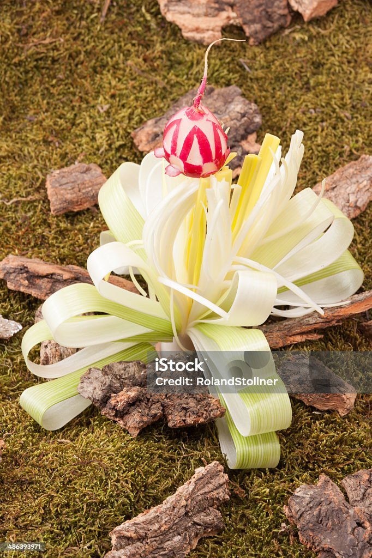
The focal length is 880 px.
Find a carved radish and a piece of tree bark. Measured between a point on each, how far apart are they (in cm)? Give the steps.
Carved radish: pixel (195, 138), depth ≈ 35.9 cm
Piece of tree bark: pixel (141, 401), depth ≈ 39.3 cm
Gap across the image ≈ 11.5 cm
Depth gap = 39.3 - 35.9 = 3.4 cm
Distance = √(gap across the image² + depth gap²) = √(11.5² + 3.4²) = 12.0 cm
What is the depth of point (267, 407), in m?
0.383
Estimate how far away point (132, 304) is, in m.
0.405
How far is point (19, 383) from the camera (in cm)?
43.3
